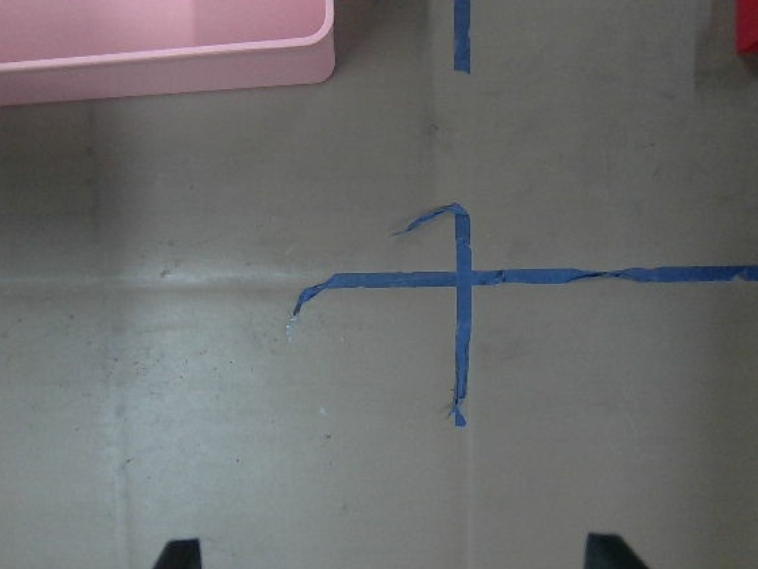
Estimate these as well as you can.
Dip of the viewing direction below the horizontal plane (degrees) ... 87
